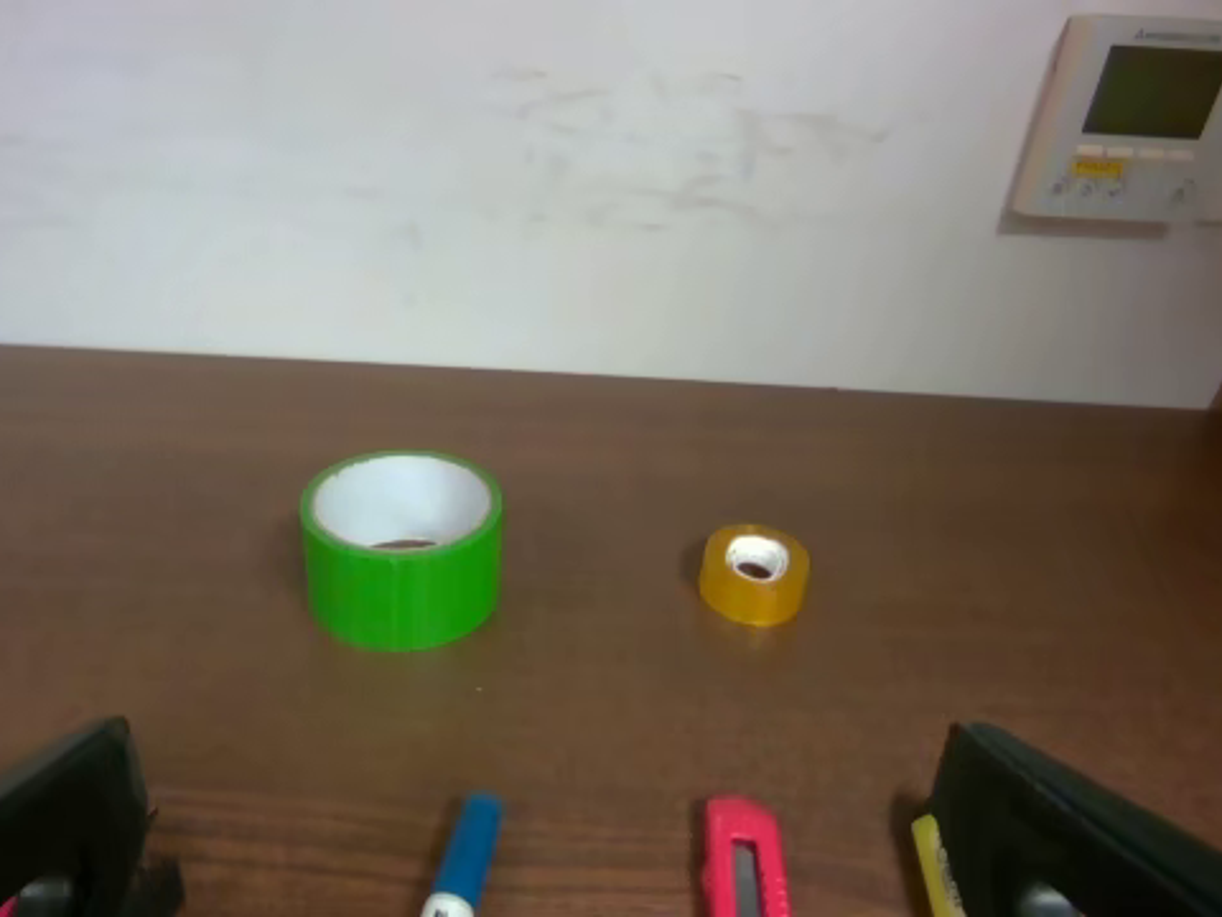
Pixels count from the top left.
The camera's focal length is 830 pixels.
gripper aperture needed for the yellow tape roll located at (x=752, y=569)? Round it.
5 centimetres
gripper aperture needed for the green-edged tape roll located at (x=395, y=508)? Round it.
8 centimetres
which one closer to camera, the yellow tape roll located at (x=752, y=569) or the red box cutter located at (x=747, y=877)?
It's the red box cutter.
